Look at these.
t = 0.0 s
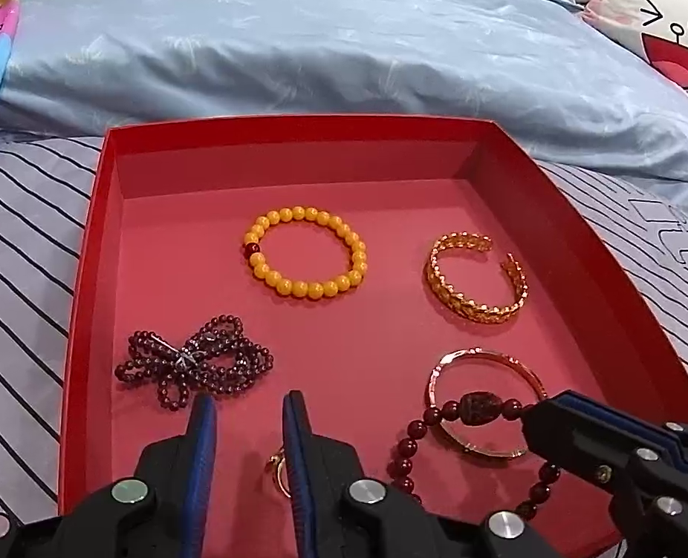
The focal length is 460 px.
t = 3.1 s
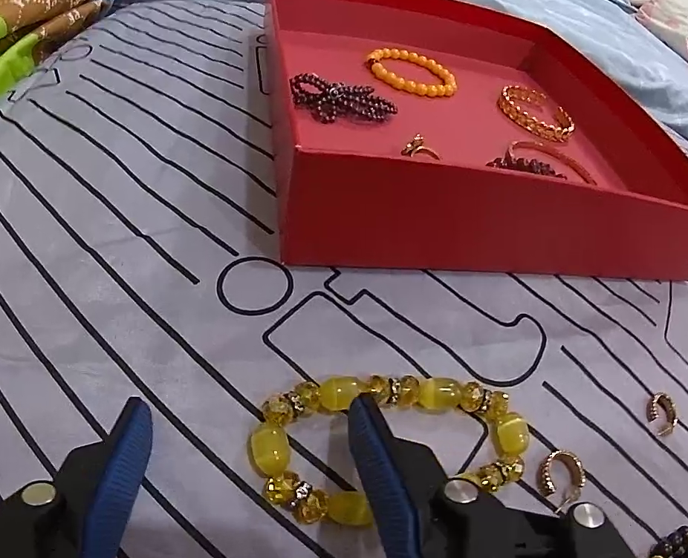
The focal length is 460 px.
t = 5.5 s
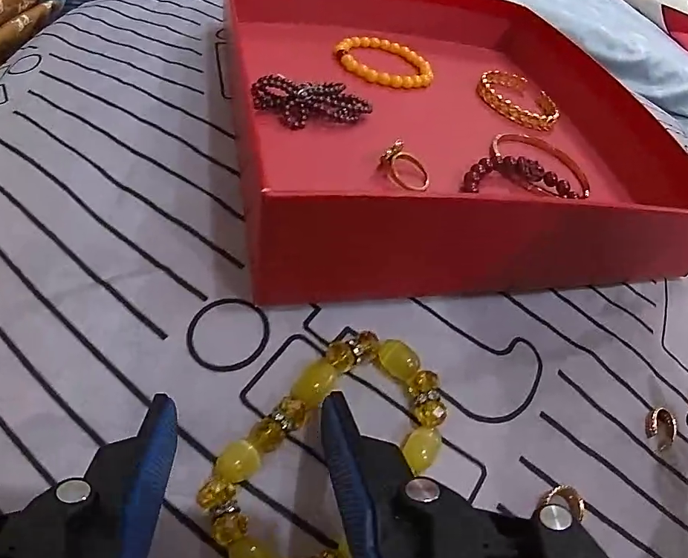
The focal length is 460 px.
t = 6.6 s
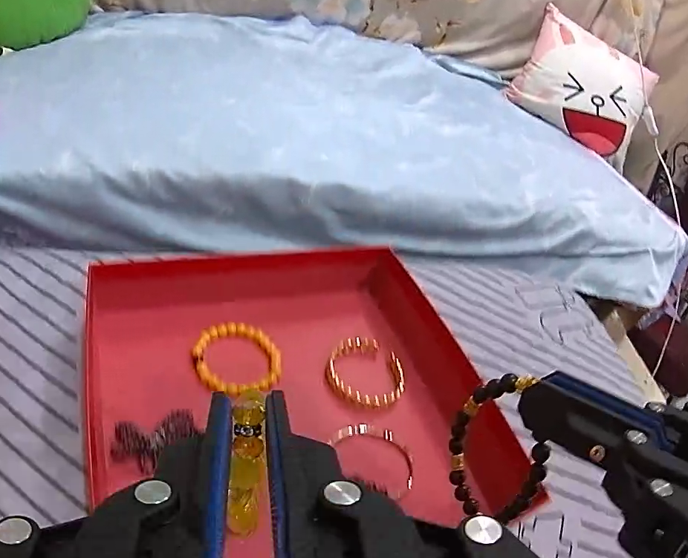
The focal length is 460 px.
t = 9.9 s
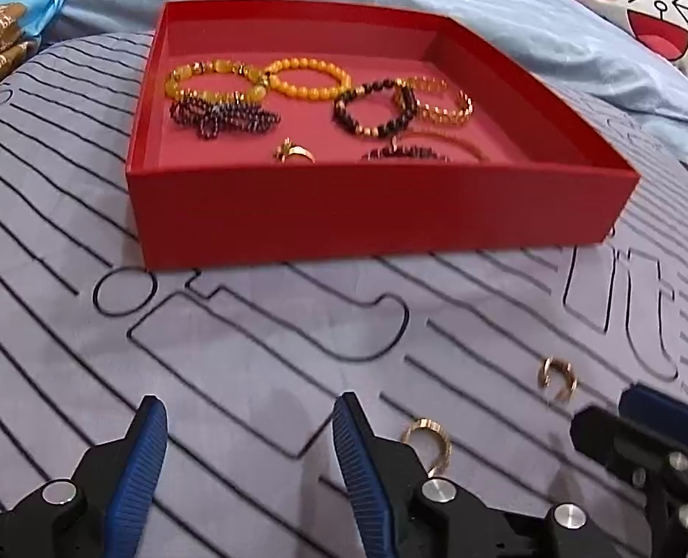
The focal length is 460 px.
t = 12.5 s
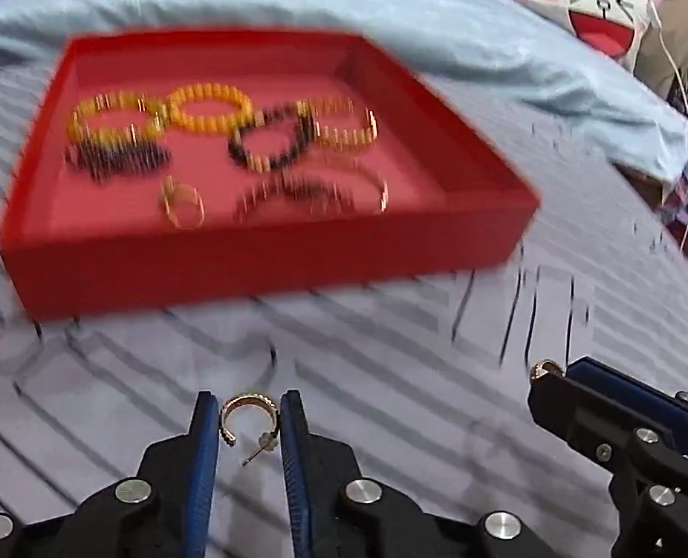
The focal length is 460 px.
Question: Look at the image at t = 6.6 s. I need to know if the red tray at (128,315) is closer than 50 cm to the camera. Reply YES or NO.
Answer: YES

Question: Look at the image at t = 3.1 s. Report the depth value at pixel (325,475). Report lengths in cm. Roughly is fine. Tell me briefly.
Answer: Close to 12 cm.

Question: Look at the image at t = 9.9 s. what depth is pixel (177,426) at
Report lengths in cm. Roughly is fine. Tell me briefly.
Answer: Roughly 13 cm from the viewpoint.

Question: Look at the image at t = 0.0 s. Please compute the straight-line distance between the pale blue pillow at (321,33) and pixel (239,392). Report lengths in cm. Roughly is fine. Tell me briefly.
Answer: About 34 cm apart.

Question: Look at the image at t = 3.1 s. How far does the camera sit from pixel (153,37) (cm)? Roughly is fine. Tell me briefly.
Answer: 27 cm from the camera.

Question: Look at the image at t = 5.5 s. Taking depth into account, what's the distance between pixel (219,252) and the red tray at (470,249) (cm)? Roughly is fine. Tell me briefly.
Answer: Estimated: 8 cm.

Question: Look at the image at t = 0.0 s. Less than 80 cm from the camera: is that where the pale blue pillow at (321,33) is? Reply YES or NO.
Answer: YES

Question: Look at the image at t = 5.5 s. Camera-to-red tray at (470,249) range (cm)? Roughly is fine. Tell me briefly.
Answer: Close to 14 cm.

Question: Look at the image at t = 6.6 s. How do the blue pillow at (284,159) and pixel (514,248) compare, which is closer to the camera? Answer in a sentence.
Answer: The blue pillow at (284,159) is closer.

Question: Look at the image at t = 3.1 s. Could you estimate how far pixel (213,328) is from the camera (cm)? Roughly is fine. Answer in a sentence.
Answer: I'd estimate 14 cm.

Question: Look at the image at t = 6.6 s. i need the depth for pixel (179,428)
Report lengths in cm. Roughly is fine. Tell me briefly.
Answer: 25 cm from the camera.

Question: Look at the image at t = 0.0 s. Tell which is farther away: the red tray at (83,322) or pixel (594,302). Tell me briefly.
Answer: Pixel (594,302), I'd say.

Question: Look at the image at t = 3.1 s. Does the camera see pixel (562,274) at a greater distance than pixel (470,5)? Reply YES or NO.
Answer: NO

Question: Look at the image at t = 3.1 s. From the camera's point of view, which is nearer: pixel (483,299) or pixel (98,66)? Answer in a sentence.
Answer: That would be pixel (483,299).

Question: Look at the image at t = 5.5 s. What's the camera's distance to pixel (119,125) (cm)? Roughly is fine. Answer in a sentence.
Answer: It's roughly 19 cm from the lens.

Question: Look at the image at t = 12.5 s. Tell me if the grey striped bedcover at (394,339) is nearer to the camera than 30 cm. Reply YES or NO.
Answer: YES

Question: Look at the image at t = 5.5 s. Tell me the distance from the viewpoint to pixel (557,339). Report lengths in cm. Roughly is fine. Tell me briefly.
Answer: Approximately 16 cm.

